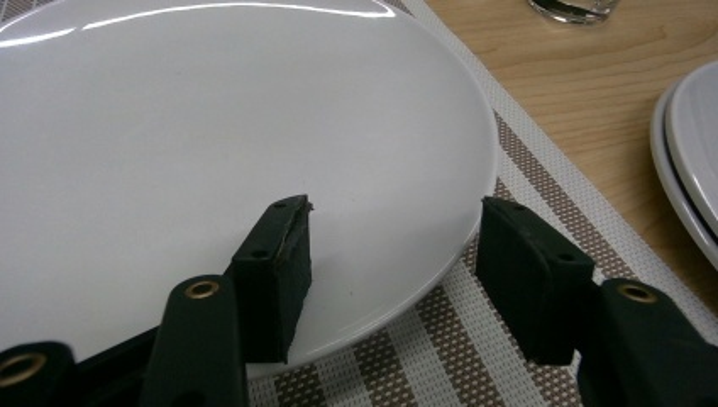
The range from the camera to pixel <522, 141> is 16.3 cm.
The distance between the camera and pixel <241, 275> comes out to 6.7 cm.
Measured from the camera, the striped placemat at pixel <542, 170> is 15.4 cm away.
The white plate at pixel <210, 144> sits 13.9 cm from the camera.
By my estimate, pixel <324, 268> is 11.2 cm from the camera.
The depth offset of pixel <490, 83> relative to pixel <100, 200> is 6.7 cm.
From the lens, pixel <176, 158> is about 13.3 cm away.
